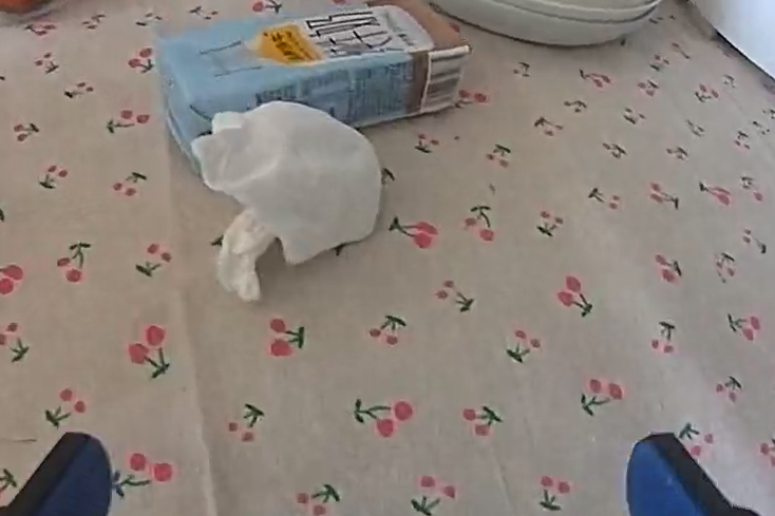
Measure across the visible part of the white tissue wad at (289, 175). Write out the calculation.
Real size ~ 5.3 cm
Edge pixels: (274, 102), (307, 259)
Apparent size = sqrt((307 - 274)**2 + (259 - 102)**2) = 160 px
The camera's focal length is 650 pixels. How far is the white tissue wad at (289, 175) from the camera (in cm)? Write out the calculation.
Depth = focal length * real size / apparent size = 650 * 5.3 / 160 = 21.5 cm
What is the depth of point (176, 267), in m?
0.219
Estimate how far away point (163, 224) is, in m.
0.228
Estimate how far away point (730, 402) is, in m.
0.209
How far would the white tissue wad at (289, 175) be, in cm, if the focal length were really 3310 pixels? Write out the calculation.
Depth = focal length * real size / apparent size = 3310 * 5.3 / 160 = 109.6 cm
